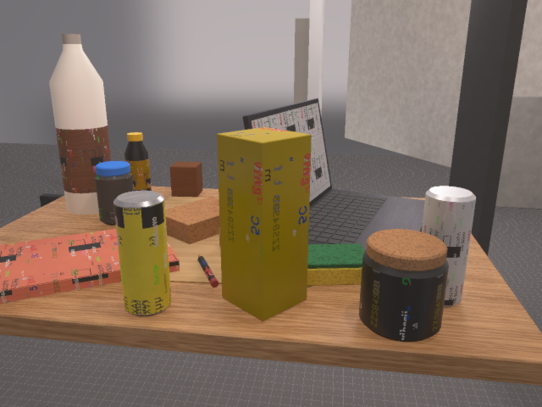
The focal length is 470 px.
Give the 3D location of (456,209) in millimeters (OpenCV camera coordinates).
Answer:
(199, 6, 505)

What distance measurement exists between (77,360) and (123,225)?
4.667ft

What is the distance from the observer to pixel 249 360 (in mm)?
1691

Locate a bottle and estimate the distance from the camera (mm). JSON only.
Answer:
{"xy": [138, 161], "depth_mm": 939}

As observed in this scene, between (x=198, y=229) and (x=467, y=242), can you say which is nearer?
(x=467, y=242)

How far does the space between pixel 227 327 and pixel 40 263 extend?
11.19 inches

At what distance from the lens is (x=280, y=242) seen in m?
0.502

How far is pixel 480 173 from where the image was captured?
1.664 meters

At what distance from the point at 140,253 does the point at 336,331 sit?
224mm

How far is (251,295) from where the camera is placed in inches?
20.29

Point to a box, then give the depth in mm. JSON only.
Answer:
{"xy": [264, 218], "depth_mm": 477}

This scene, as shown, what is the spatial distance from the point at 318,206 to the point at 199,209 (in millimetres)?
221

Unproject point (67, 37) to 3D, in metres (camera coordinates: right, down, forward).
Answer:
(-0.343, -0.279, 0.791)

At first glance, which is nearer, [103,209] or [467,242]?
[467,242]

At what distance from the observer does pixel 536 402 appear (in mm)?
1494

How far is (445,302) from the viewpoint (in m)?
0.539

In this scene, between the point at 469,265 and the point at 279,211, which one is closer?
the point at 279,211

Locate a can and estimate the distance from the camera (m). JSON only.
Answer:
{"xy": [453, 230], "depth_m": 0.512}

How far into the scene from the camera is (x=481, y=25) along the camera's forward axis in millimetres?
1740

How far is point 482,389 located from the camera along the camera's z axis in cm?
154.9
